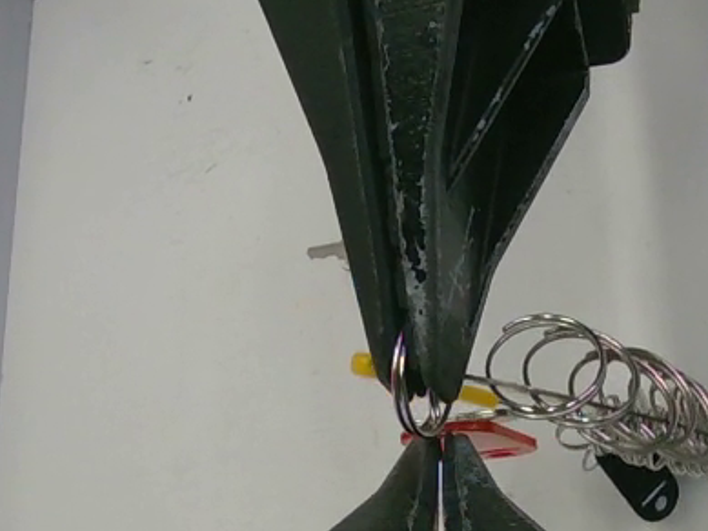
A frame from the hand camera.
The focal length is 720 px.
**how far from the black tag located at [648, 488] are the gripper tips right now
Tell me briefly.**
It's 18.0 centimetres.

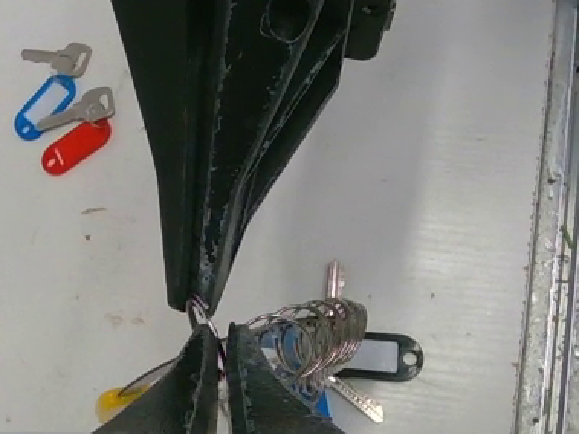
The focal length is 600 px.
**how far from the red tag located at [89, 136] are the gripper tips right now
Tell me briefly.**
It's 24.8 centimetres.

